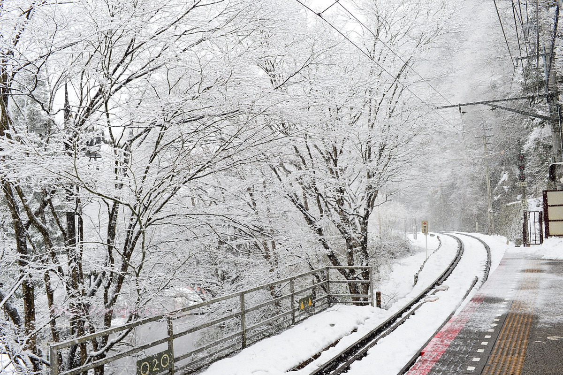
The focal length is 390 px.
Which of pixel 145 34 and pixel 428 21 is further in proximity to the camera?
pixel 428 21

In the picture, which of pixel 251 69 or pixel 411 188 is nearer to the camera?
pixel 251 69

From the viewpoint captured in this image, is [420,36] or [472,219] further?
[472,219]

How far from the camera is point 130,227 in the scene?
6.16 meters

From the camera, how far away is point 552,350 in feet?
20.5

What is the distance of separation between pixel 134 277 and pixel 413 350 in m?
5.26

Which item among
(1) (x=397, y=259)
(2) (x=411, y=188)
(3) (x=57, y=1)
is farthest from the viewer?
(1) (x=397, y=259)

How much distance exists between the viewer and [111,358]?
4926 millimetres

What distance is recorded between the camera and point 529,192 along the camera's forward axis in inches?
1374

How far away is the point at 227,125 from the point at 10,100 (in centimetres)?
392

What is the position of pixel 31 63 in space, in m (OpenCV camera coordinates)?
(-3.19, -1.59, 4.95)

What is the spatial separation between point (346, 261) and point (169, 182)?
13.3 m

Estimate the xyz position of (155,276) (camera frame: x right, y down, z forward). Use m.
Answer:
(-2.05, 1.45, 6.30)

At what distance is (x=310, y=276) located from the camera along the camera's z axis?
16.6 m

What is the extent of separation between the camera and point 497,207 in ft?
146

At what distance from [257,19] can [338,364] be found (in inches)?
247

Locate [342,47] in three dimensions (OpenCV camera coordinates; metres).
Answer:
(1.81, -4.17, 11.57)

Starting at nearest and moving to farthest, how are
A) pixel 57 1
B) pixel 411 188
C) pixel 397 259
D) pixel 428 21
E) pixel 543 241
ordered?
pixel 57 1 → pixel 428 21 → pixel 411 188 → pixel 543 241 → pixel 397 259

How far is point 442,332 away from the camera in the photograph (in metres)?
7.80

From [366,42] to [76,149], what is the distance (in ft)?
35.0

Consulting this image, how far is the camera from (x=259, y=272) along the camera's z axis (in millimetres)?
11484

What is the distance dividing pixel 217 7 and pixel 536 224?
32.2 meters

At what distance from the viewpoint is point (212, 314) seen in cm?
1107
